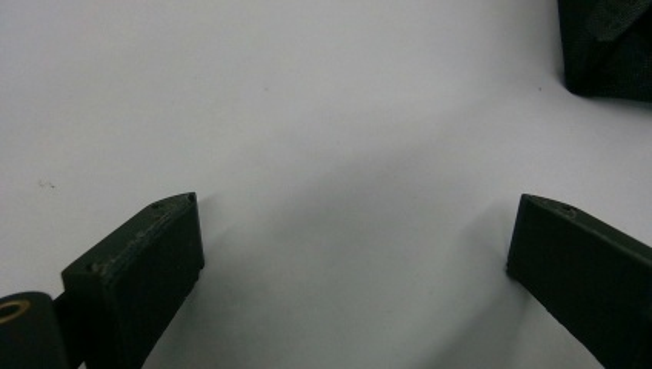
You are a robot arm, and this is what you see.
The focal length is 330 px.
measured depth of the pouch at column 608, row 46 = 4.6 inches
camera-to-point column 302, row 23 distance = 5.7 inches
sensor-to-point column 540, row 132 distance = 4.4 inches
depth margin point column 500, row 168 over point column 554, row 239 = 1.2 inches
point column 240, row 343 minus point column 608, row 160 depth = -0.9 inches
